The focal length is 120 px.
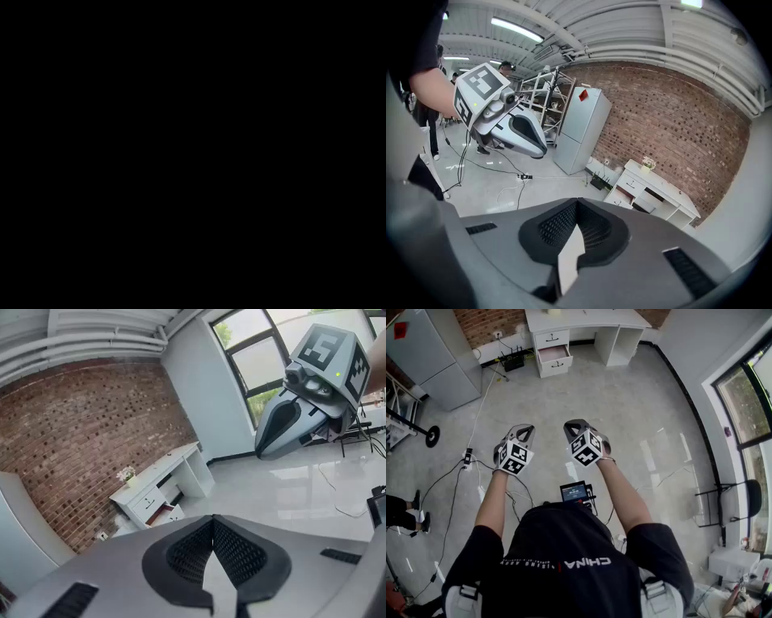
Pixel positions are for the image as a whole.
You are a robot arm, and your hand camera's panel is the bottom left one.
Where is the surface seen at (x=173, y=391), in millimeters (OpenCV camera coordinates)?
(-439, -1458, 2248)

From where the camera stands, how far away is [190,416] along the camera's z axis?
2437mm

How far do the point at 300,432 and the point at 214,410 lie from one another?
2221mm

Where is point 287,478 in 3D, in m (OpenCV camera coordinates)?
(1.141, 0.212, 1.234)

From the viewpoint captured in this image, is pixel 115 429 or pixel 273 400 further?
pixel 115 429

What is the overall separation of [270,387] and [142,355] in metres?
2.40

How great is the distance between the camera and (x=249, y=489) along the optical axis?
4.787 feet

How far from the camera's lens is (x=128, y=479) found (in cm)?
124.8

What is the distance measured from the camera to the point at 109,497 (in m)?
1.34

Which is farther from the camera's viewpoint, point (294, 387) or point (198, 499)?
point (198, 499)

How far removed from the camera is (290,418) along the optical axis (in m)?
0.13

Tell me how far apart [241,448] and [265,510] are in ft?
4.65

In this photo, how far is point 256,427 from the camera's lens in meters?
2.10

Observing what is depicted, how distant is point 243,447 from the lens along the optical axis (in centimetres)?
220.1

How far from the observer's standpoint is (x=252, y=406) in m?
1.96

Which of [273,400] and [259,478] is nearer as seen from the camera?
[273,400]

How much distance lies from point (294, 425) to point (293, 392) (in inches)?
2.10

